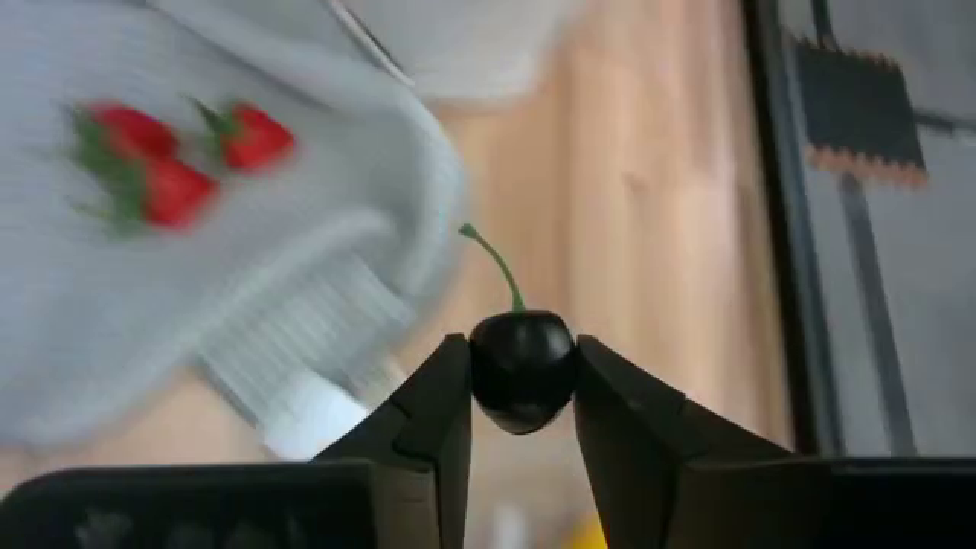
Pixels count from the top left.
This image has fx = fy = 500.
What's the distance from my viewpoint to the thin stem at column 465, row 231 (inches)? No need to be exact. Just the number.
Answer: 10
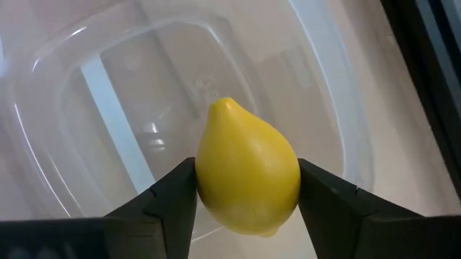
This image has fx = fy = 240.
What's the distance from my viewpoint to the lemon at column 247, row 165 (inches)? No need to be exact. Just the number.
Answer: 3
